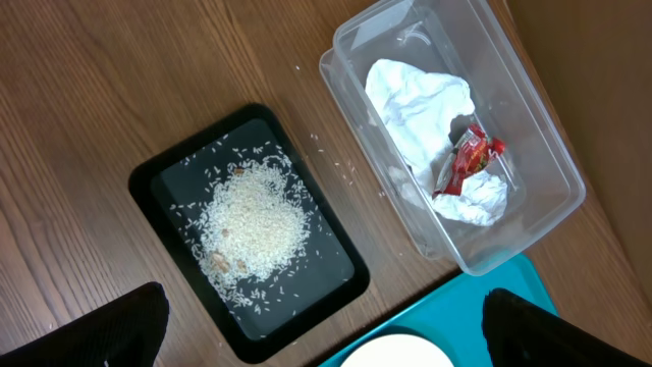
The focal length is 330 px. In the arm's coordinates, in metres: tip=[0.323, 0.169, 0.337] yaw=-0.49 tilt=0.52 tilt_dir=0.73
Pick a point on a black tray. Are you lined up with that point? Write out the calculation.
Black tray: pixel (168, 179)
Going straight down, the gripper lands at: (275, 219)
Error right in the picture ≈ -0.133 m
Error up in the picture ≈ 0.048 m
Picture right, in the arm's axes = (cos(yaw), sin(yaw)) = (cos(-0.49), sin(-0.49)) = (0.882, -0.471)
Picture up, in the arm's axes = (-sin(yaw), cos(yaw)) = (0.471, 0.882)
Move = error right × picture right + error up × picture up = -0.133 × (0.882, -0.471) + 0.048 × (0.471, 0.882) = (-0.095, 0.105) m
Goal = tip + move = (0.323, 0.169) + (-0.095, 0.105) = (0.228, 0.274) m
Length of the move = √((-0.095)² + 0.105²) = 0.142 m
Lined up (within 0.02 m)? 0.142 ≥ 0.02, so no
